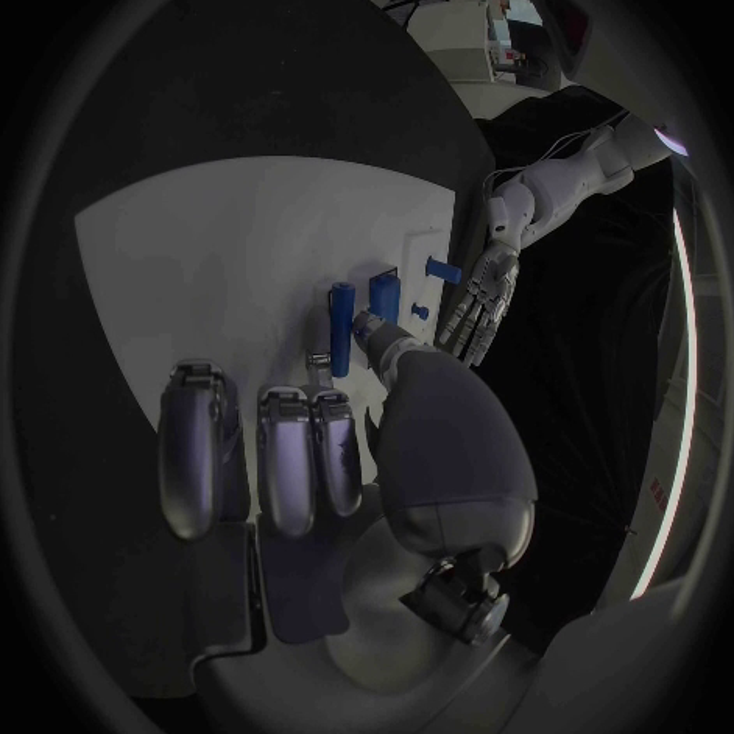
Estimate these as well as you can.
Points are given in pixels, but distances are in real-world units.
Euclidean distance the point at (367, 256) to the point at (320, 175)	6.7 centimeters.
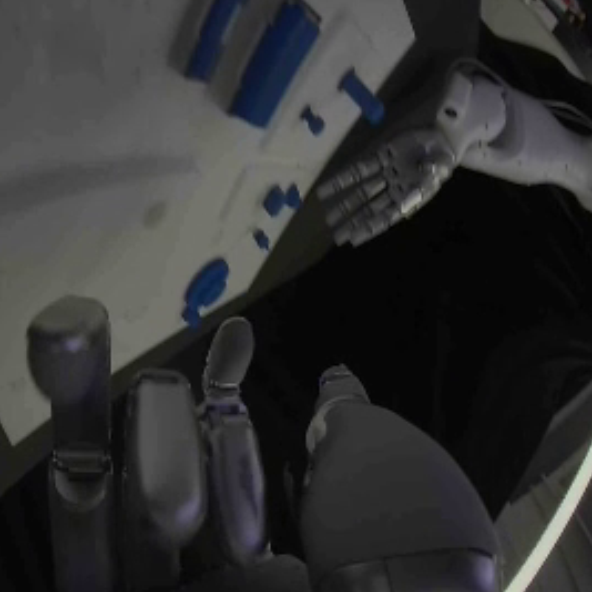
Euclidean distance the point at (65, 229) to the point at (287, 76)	13.8 centimeters.
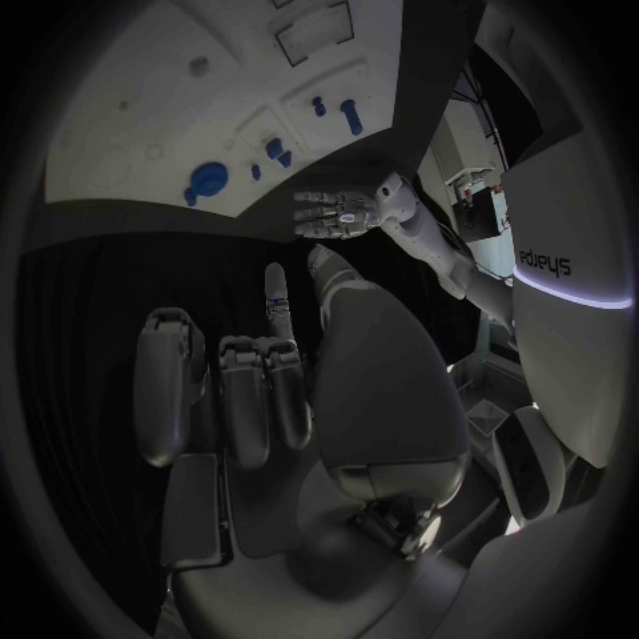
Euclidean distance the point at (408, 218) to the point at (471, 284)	28.9 centimeters.
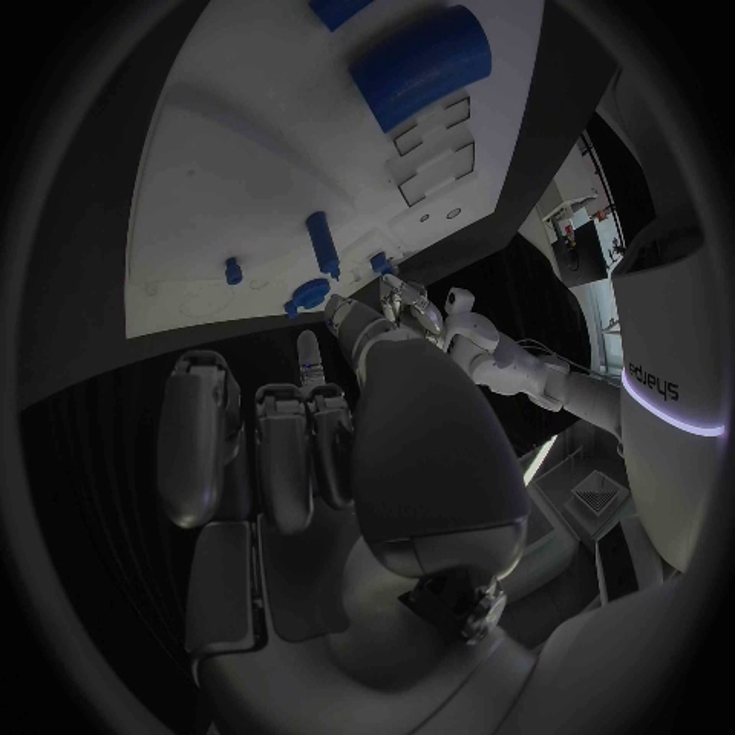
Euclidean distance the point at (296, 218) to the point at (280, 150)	5.1 centimeters.
